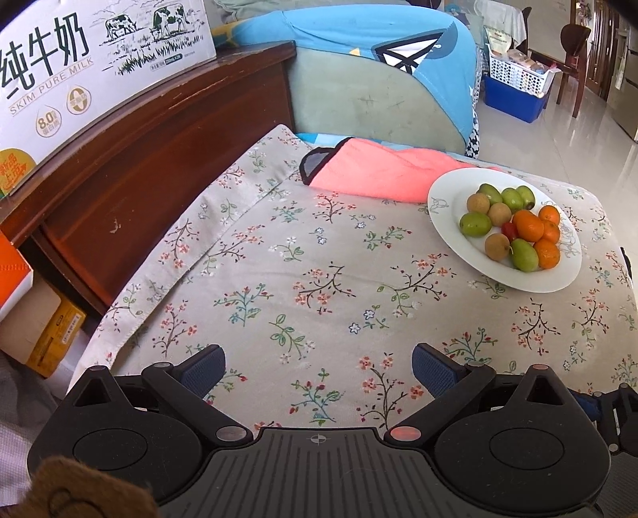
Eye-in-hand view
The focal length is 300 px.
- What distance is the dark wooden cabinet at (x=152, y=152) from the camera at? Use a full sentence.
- The distance from the camera to the dark wooden cabinet at (x=152, y=152) is 10.6 in.
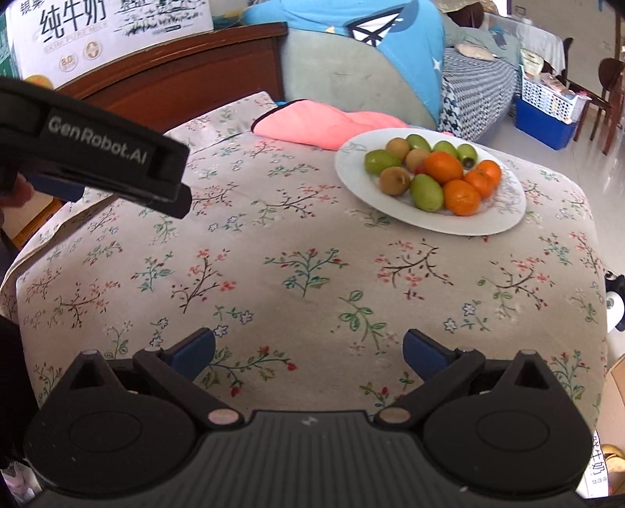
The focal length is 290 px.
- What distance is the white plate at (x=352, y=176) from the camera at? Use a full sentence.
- The distance from the camera to the white plate at (x=352, y=176) is 10.5 in.
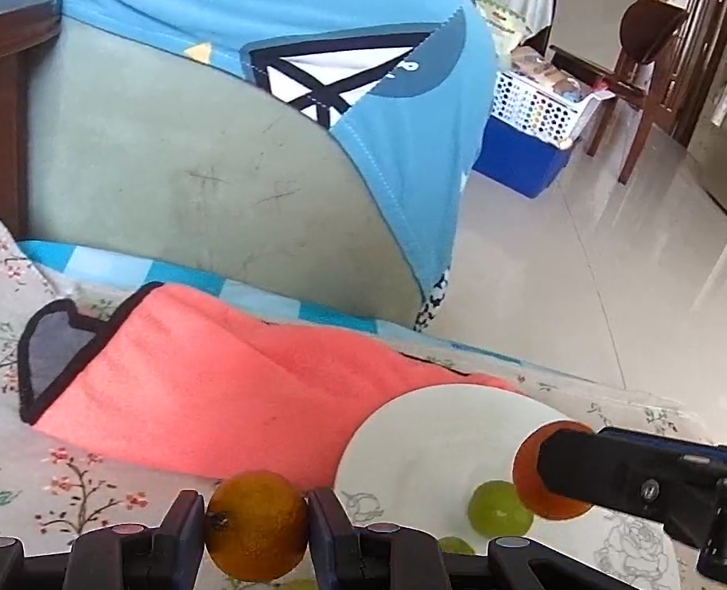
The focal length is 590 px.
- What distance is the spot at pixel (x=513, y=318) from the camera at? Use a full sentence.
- The distance from the camera to the spot at pixel (x=513, y=318) is 46.1 in.
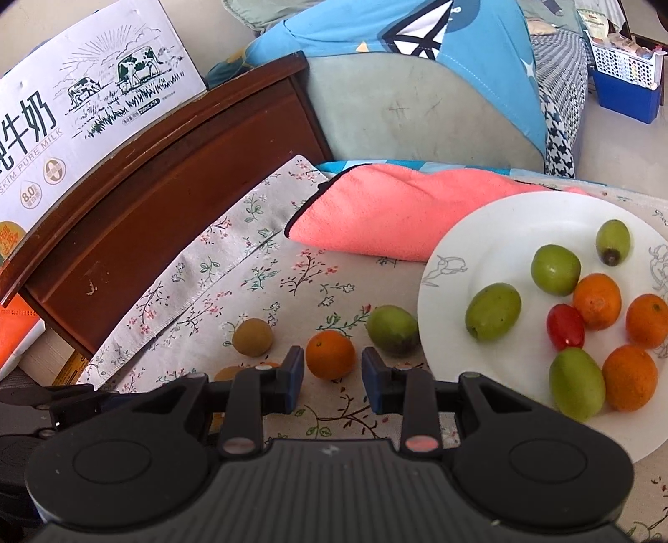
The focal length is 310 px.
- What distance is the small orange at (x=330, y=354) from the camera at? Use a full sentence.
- The distance from the camera to the small orange at (x=330, y=354) is 7.0 in.
